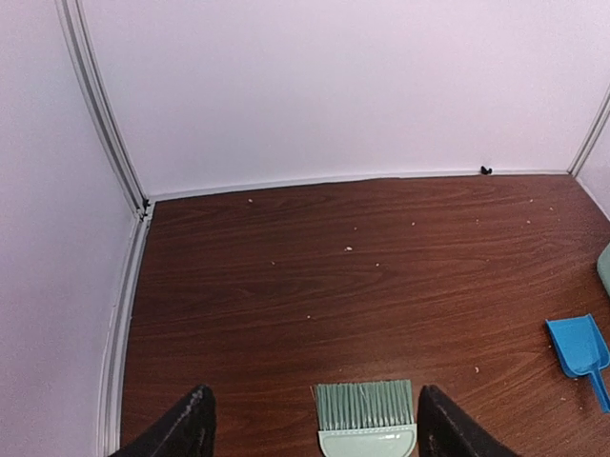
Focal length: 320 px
Say whether the arm needs to shift left or right to align with the paper scraps at pixel [349, 249].
Right

Compute the distance along the gripper's forward axis from the finger tips to the paper scraps at pixel [349, 249]. Use millimetres. A rough figure will do. Spell it out.
Four hundred fifteen millimetres

